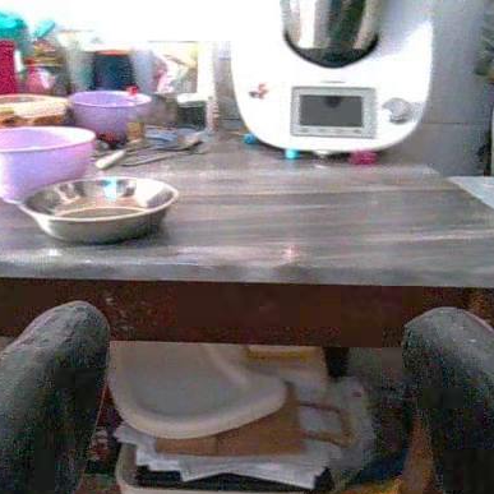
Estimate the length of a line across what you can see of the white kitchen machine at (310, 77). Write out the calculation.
Actual span ≈ 29.0 cm
Edges: (232, 77), (430, 77)
Apparent span = 430 - 232 = 198 px
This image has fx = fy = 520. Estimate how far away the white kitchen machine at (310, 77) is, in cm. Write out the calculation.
Depth = focal length * actual span / apparent span = 520 * 29.0 / 198 = 76.2 cm
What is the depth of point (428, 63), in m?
0.756
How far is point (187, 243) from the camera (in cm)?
44.8
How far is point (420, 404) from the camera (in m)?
0.097
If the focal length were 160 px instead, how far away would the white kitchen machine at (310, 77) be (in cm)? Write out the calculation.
Depth = focal length * actual span / apparent span = 160 * 29.0 / 198 = 23.4 cm
